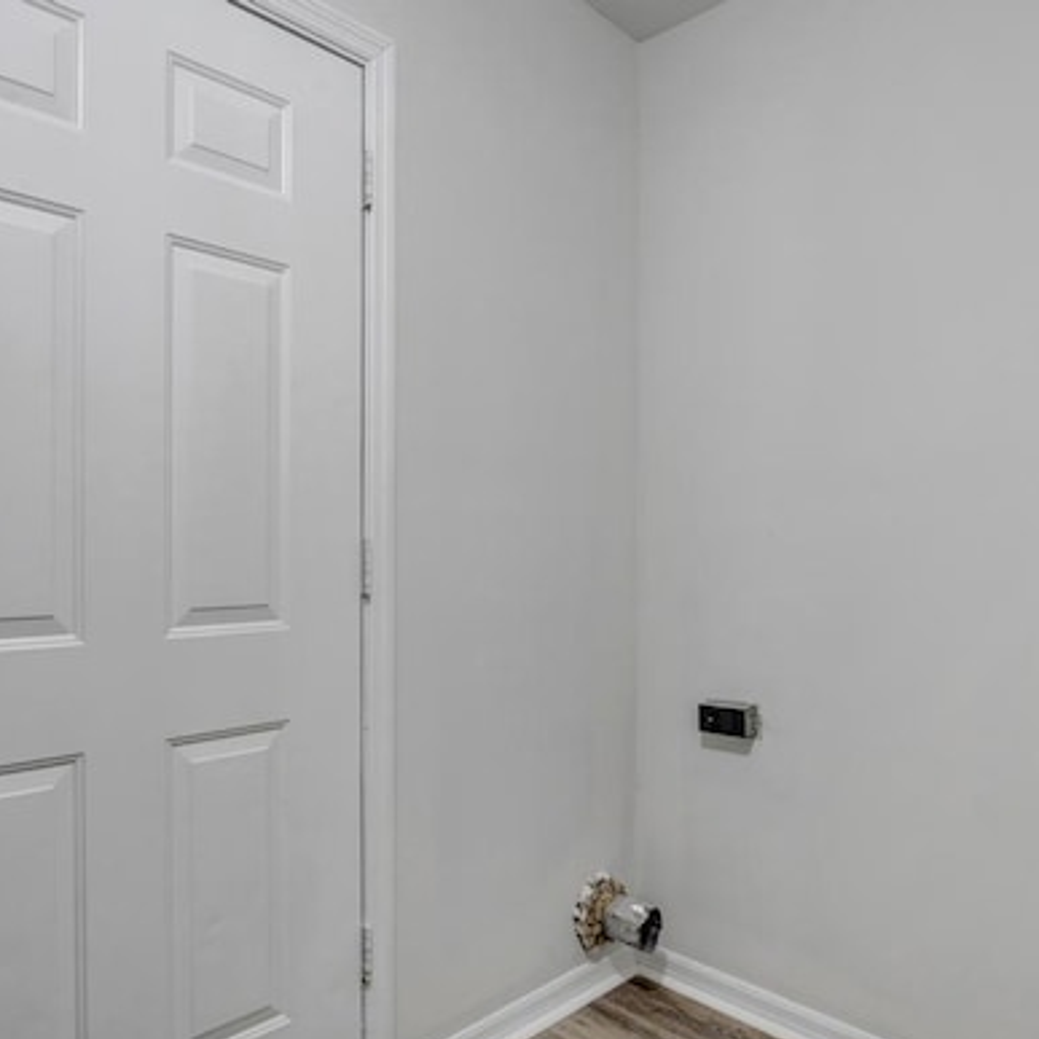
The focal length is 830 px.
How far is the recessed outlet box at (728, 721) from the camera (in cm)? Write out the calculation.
Edges: (696, 718), (760, 723)
True size ≈ 15.9 cm
Apparent size = √((760 - 696)² + (723 - 718)²) = 64 px
Distance = focal length × true size / apparent size = 830 × 15.9 / 64 = 206.2 cm
